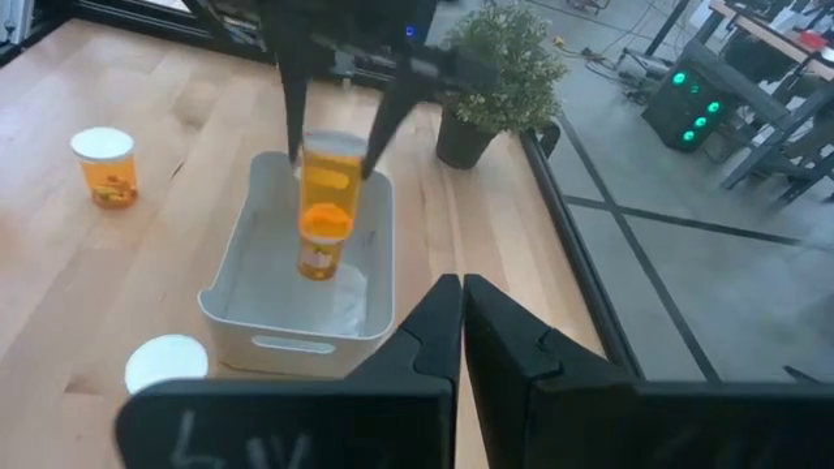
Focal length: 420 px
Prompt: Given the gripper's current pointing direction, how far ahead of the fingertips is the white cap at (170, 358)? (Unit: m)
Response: 0.118 metres.

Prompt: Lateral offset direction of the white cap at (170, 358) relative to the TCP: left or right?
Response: Left.

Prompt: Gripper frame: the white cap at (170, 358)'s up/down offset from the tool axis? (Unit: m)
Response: 0.108 metres down.

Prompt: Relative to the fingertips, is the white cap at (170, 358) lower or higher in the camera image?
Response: Lower.

